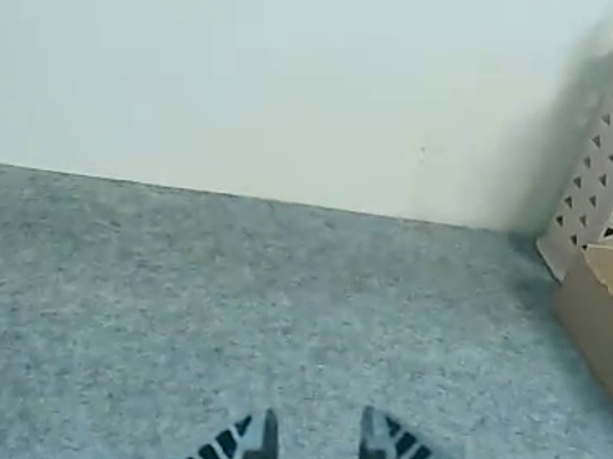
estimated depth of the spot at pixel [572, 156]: 545 millimeters
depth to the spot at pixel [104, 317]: 388 millimeters
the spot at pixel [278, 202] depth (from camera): 531 millimeters
